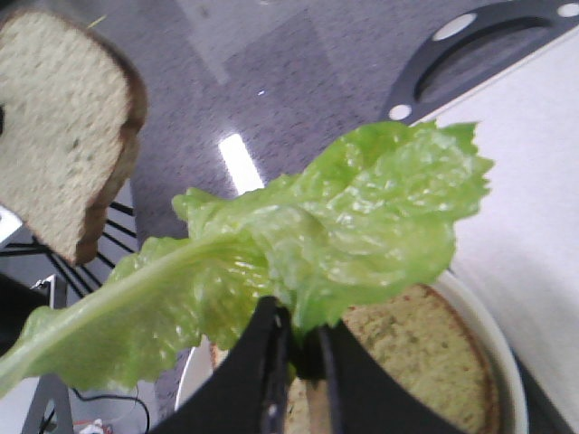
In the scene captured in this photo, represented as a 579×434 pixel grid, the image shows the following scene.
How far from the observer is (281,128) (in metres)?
0.40

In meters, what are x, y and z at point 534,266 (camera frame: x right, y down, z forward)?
(0.133, 0.032, 0.241)

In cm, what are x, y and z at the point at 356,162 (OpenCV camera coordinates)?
(2.0, -1.3, 12.6)

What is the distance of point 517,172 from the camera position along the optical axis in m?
0.28

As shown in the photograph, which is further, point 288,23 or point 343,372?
point 288,23

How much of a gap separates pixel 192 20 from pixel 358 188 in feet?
1.85

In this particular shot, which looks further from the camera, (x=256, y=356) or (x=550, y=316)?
(x=550, y=316)

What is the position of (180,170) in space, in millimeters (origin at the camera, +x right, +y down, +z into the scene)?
(-101, -34, 423)

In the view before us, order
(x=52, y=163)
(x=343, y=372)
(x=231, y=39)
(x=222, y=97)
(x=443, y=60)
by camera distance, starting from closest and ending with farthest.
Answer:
(x=343, y=372) < (x=52, y=163) < (x=443, y=60) < (x=222, y=97) < (x=231, y=39)

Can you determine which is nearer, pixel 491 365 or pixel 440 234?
pixel 440 234

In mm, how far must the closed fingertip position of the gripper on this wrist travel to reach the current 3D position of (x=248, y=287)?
21

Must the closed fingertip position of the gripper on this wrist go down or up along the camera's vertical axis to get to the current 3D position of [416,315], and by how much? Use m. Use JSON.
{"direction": "down", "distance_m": 0.025}

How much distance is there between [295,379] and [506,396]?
0.14 m

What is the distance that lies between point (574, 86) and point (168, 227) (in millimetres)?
319

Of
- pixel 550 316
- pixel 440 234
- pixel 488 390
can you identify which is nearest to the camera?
pixel 440 234

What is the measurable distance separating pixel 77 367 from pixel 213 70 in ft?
1.41

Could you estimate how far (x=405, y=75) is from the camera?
35.7cm

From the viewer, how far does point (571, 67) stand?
1.007ft

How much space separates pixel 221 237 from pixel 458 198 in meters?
0.07

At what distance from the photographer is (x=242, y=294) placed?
0.13 m

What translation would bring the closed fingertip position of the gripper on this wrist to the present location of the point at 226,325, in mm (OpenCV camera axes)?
(-20, 2, 13)

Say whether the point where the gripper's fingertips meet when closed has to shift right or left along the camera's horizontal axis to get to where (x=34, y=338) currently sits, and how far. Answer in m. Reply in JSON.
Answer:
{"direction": "left", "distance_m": 0.073}

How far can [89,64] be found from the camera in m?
0.25

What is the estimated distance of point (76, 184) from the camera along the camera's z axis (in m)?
0.26

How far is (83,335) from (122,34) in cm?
65.2

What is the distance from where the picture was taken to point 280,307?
104mm

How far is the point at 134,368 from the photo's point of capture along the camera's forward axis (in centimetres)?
13.1
